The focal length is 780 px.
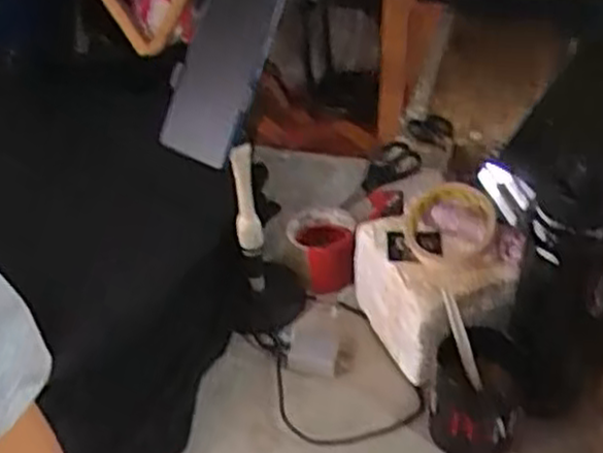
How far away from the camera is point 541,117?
92.3 centimetres

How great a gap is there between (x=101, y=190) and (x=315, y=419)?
2.117 ft

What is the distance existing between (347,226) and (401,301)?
22.8 cm

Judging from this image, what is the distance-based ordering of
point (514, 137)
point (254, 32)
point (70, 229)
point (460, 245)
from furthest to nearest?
point (70, 229), point (514, 137), point (460, 245), point (254, 32)

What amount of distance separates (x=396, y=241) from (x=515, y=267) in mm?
127

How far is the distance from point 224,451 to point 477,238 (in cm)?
32.4

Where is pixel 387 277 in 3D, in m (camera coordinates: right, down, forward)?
(0.087, 0.051, 0.793)

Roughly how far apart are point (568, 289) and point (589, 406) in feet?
0.418

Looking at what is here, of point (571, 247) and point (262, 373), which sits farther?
point (262, 373)

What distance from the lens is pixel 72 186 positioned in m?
1.336

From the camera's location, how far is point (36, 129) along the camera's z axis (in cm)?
138.3

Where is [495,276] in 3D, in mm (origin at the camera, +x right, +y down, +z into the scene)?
(187, 48, 758)

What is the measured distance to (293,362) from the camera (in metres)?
0.837

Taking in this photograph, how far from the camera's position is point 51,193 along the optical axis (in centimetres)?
136.4

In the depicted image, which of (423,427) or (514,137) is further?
(514,137)

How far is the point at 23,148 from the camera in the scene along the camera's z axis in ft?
4.585

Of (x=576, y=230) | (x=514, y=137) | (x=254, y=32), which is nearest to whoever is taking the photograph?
(x=576, y=230)

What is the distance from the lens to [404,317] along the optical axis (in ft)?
2.519

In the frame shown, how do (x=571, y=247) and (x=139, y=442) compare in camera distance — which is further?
(x=139, y=442)

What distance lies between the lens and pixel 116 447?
72.3 cm

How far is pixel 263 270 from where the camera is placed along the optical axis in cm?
92.1

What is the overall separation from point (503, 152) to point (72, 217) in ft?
2.398

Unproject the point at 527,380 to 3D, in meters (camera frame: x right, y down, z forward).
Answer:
(0.212, 0.144, 0.739)
